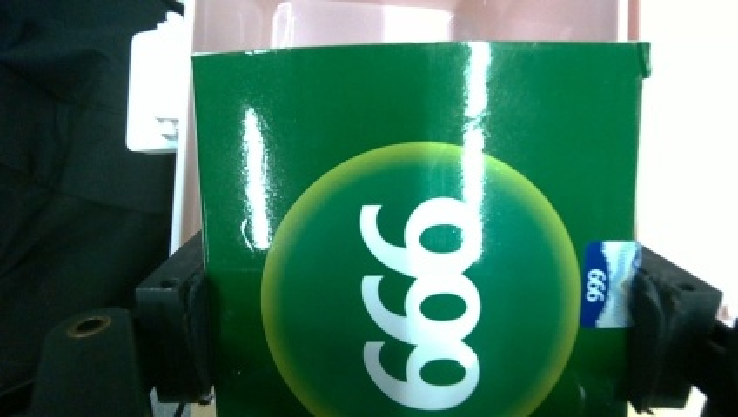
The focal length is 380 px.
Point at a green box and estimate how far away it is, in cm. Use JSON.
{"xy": [418, 167], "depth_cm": 6.5}
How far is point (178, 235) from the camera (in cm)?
10.4
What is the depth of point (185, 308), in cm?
6.5
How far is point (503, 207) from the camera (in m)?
0.07
